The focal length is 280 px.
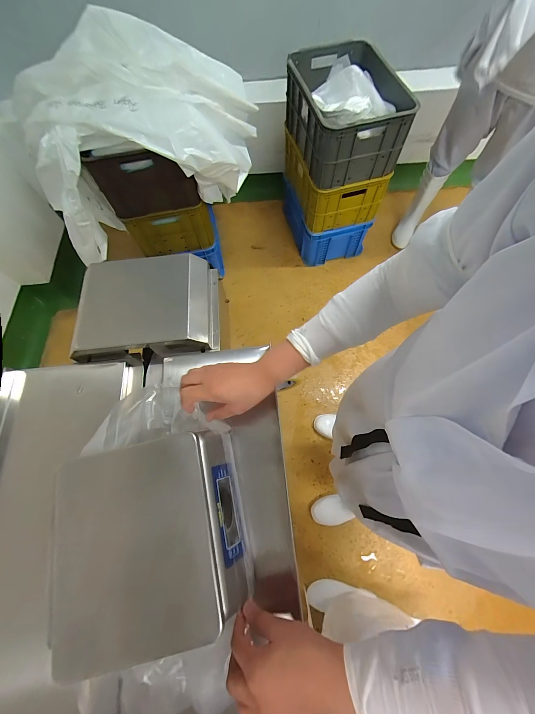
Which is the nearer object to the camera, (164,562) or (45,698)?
(164,562)

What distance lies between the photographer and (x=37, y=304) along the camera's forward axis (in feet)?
5.007

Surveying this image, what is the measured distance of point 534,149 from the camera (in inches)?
7.39

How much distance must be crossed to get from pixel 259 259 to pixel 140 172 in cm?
77.2

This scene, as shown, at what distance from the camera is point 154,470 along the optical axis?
14.88 inches

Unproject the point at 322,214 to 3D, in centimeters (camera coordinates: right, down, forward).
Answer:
(25.5, -65.4, 124.6)

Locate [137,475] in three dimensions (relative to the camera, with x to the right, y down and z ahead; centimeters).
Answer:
(-17.0, 15.5, 37.4)

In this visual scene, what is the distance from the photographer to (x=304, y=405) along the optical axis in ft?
4.368

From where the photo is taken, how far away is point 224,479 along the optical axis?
411 millimetres

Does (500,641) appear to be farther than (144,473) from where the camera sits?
No

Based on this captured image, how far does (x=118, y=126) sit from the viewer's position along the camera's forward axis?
82.4 cm

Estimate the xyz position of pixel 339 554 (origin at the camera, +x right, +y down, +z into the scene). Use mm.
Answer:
(287, 774, 1128)

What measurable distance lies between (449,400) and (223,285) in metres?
1.444

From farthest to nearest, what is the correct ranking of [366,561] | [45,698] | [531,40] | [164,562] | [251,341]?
[251,341] → [366,561] → [531,40] → [45,698] → [164,562]

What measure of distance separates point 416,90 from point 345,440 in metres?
1.752

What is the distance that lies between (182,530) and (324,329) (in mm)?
319

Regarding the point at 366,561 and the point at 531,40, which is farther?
the point at 366,561

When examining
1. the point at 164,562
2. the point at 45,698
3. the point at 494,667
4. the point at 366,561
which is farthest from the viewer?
the point at 366,561

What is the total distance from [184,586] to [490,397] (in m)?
0.382

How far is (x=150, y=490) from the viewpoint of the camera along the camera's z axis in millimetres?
374

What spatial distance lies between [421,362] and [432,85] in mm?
1868

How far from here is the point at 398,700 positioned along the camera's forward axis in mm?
257

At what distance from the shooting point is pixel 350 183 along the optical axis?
1.128 m
